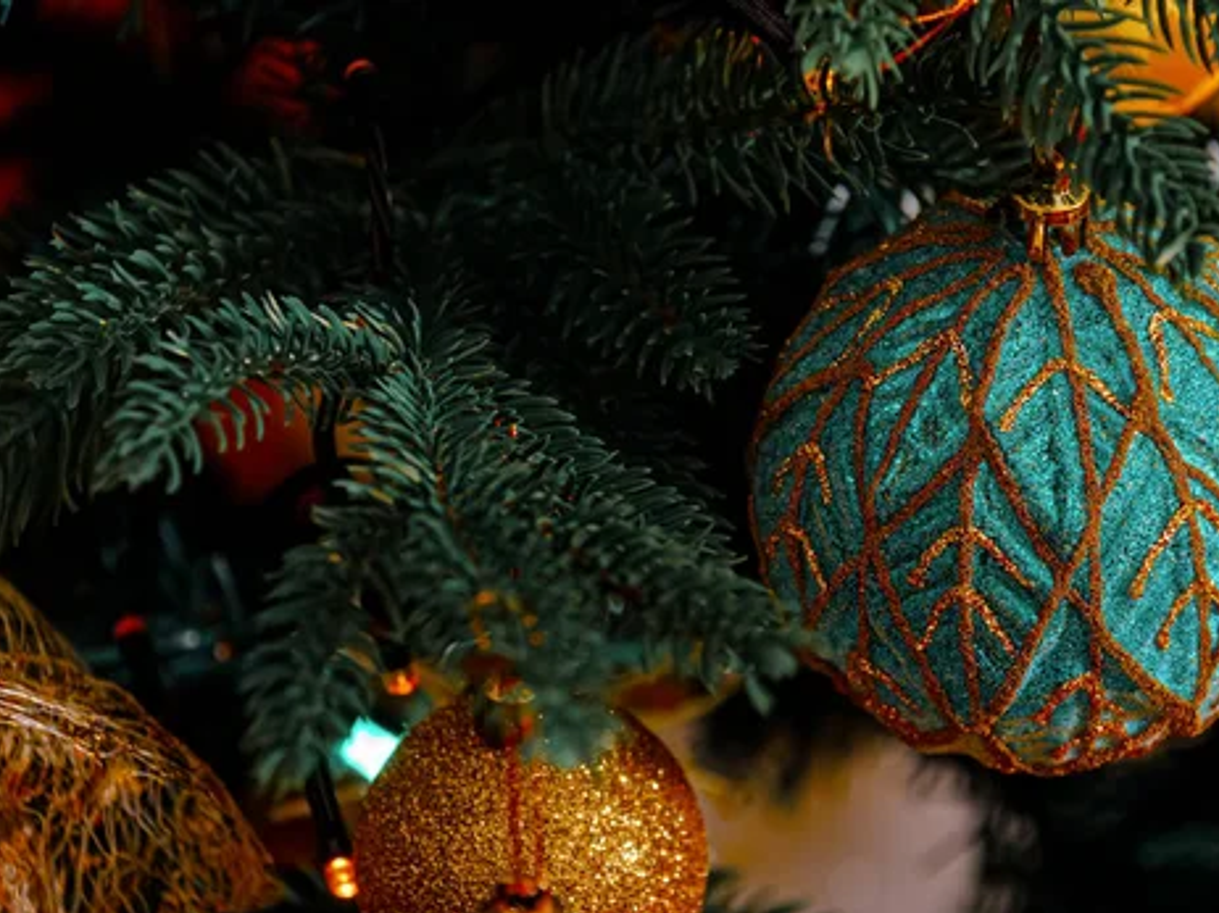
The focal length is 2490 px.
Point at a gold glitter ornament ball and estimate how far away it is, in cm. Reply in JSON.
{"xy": [527, 835], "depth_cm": 40.1}
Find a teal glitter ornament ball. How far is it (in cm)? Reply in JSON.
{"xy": [1041, 488], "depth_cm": 36.3}
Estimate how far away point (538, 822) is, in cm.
39.6
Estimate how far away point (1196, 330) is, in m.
0.370
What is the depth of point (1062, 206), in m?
0.370
